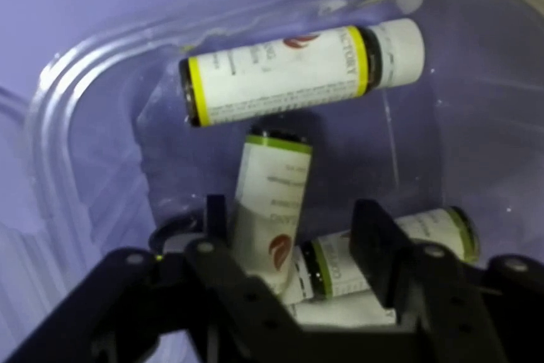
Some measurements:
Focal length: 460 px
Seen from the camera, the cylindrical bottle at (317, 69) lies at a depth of 6 inches.
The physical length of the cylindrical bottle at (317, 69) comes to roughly 3 inches.
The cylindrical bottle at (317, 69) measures 1 inch across.
